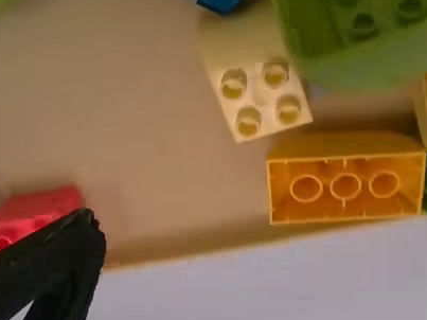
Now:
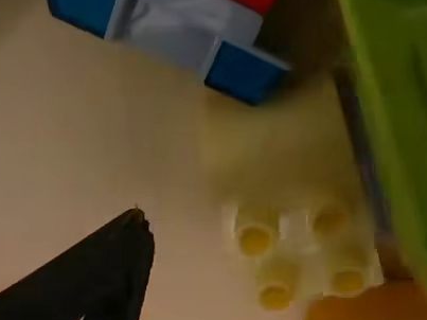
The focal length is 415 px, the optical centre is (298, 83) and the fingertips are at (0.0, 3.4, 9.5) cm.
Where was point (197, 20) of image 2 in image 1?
out of view
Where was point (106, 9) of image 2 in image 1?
out of view
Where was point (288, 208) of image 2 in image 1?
[251, 72]
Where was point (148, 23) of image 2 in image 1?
out of view
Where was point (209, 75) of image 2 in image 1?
out of view
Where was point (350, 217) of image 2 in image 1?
[286, 77]
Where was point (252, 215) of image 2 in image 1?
[230, 77]
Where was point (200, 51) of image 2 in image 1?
out of view
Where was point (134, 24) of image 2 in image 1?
out of view
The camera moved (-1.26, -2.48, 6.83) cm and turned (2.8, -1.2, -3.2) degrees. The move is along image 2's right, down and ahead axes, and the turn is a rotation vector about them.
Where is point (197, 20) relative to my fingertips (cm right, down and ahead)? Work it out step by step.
In image 1: out of view, so can't triangulate
Estimated depth ≈ 7.9 cm
Right of the camera = (x - centre x) * depth / focal length = (197 - 298) * 7.9 / 415 = -1.9 cm
Down from the camera = (y - centre y) * depth / focal length = (20 - 83) * 7.9 / 415 = -1.2 cm
From the fingertips = (right, down, depth) - fingertips = (-1.9, -1.2, 7.9) - (0.0, 3.4, 9.5) = (-1.9, -4.6, -1.6) cm
Between the fingers? no
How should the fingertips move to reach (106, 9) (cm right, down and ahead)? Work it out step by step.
In image 1: out of view, so can't triangulate
Estimated depth ≈ 7.9 cm
Right of the camera = (x - centre x) * depth / focal length = (106 - 298) * 7.9 / 415 = -3.7 cm
Down from the camera = (y - centre y) * depth / focal length = (9 - 83) * 7.9 / 415 = -1.4 cm
From the fingertips = (right, down, depth) - fingertips = (-3.7, -1.4, 7.9) - (0.0, 3.4, 9.5) = (-3.7, -4.8, -1.6) cm
Between the fingers? no
